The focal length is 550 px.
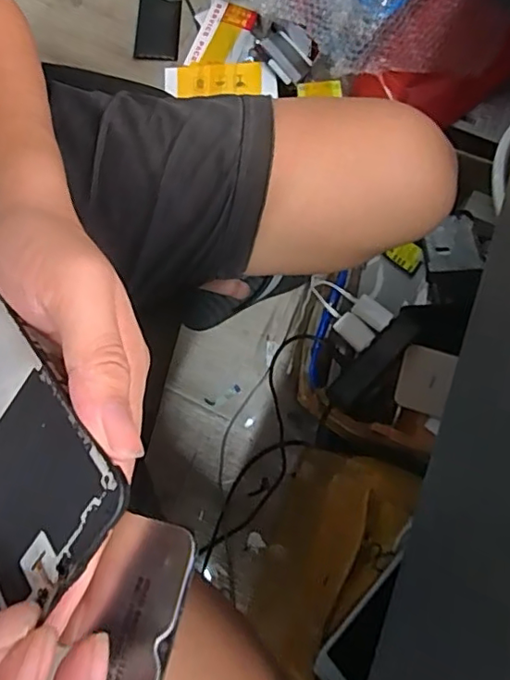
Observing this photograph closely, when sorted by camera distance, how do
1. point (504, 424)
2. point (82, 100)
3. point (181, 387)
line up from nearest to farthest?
point (82, 100)
point (504, 424)
point (181, 387)

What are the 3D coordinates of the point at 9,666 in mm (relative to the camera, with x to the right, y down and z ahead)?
(-67, 83, 160)

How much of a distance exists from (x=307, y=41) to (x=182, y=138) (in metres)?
0.73

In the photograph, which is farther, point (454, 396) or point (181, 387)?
point (181, 387)

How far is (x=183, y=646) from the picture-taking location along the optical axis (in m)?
0.41

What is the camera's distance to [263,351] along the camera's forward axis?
0.94 metres

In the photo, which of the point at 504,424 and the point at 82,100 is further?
the point at 504,424

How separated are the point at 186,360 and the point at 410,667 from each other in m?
0.48

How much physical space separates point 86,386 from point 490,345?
0.62 m

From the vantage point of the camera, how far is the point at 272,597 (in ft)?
2.92

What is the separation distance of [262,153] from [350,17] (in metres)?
0.47

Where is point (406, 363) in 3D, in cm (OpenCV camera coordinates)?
(17.6, 1.4, 72.3)

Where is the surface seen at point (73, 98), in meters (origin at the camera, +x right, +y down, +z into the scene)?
(-0.151, -0.202, 0.405)

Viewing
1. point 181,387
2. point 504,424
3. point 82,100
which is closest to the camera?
point 82,100

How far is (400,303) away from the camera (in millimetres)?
732

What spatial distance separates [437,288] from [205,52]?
0.63m

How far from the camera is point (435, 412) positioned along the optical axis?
2.357 ft

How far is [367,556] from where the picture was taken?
2.075 ft

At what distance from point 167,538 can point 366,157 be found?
0.28 meters

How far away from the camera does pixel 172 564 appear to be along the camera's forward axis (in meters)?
0.22

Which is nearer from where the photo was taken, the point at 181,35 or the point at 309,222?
the point at 309,222

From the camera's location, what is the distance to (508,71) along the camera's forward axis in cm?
90.5

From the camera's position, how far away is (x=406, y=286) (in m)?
0.74
